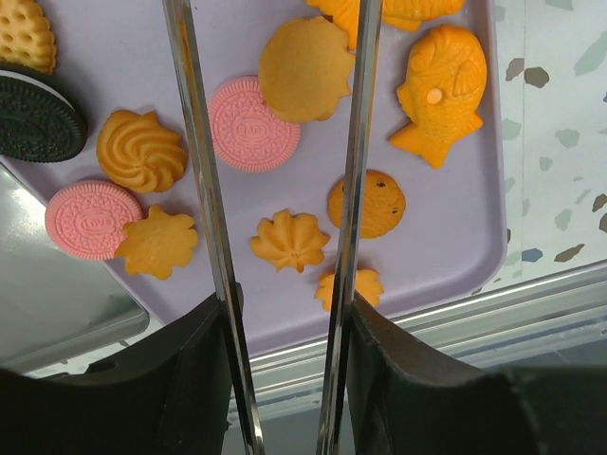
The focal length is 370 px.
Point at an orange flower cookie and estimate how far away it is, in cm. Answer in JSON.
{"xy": [142, 156], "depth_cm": 16.7}
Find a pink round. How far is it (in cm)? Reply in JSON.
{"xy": [253, 141], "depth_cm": 17.2}
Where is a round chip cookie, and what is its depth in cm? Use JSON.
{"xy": [384, 203], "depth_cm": 19.8}
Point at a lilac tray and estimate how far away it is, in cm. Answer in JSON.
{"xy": [446, 248], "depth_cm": 23.1}
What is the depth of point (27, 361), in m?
0.275
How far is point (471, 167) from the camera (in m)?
0.197
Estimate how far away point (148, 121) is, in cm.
16.5
